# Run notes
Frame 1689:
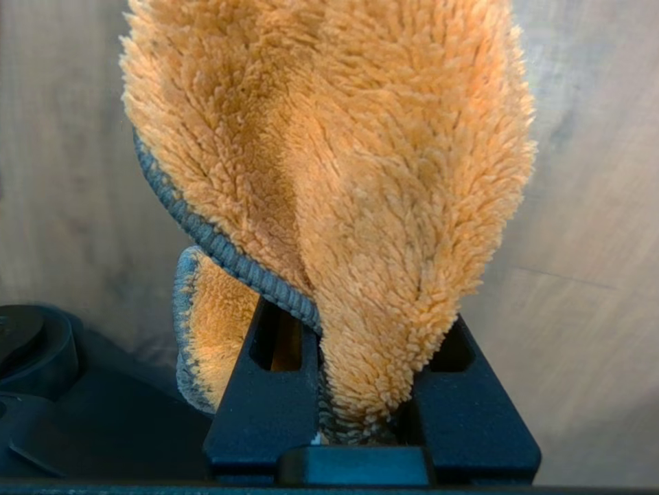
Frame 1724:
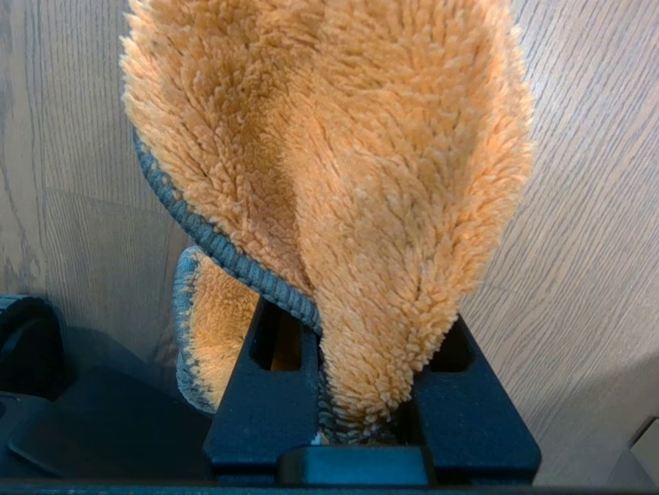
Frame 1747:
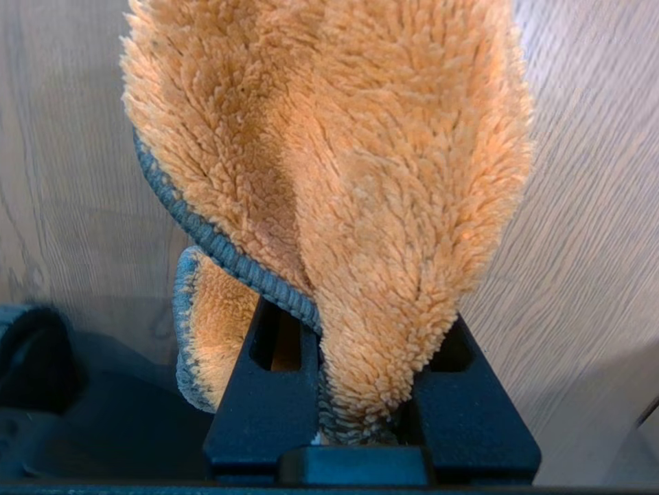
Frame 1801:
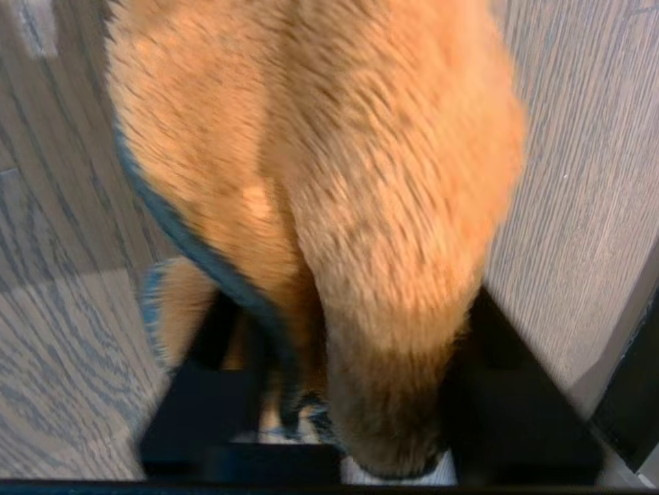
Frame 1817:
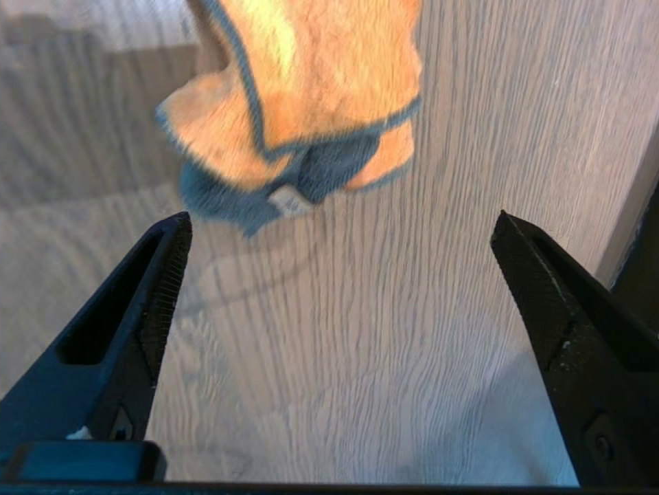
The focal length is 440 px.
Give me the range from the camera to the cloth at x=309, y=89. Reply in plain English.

The cloth at x=309, y=89 lies at roughly 17.1 cm from the camera.

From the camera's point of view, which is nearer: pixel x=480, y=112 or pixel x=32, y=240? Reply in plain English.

Checking pixel x=480, y=112 against pixel x=32, y=240, the one with less depth is pixel x=32, y=240.

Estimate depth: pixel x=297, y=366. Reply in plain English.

From the look of it, pixel x=297, y=366 is 33.8 cm from the camera.

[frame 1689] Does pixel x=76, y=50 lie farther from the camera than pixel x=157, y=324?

Nope.

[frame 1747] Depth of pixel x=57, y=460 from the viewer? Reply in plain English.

Looking through the camera, pixel x=57, y=460 is about 32.3 cm away.

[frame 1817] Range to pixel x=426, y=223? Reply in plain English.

The camera's distance to pixel x=426, y=223 comes out to 29.8 cm.

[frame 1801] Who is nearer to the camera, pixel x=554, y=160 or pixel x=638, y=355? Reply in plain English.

Between pixel x=554, y=160 and pixel x=638, y=355, the one more in the foreground is pixel x=554, y=160.

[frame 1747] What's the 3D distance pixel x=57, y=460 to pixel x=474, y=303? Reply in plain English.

Measured in 3D, the distance from pixel x=57, y=460 to pixel x=474, y=303 is 41.3 cm.

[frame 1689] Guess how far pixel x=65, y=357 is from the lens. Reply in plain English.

From the lens, pixel x=65, y=357 is about 44.8 cm away.

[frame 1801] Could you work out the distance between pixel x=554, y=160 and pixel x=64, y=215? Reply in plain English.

Measured in 3D, the distance from pixel x=554, y=160 to pixel x=64, y=215 is 22.8 cm.

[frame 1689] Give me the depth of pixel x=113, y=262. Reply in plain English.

Along the camera's viewing axis, pixel x=113, y=262 is 47.0 cm out.

